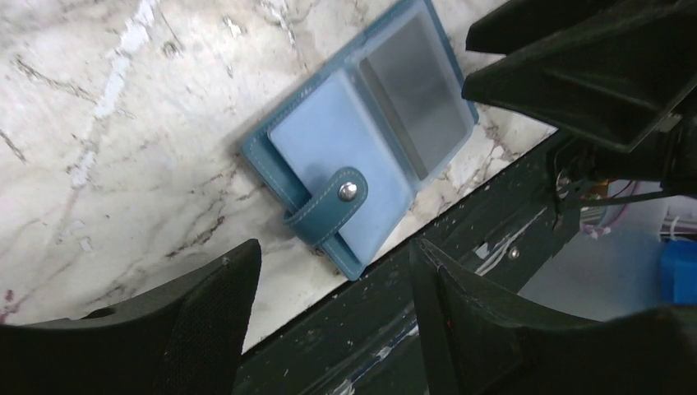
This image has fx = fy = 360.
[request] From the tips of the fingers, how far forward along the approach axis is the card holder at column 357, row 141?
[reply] 7.0 centimetres
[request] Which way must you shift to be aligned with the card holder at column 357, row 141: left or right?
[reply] right
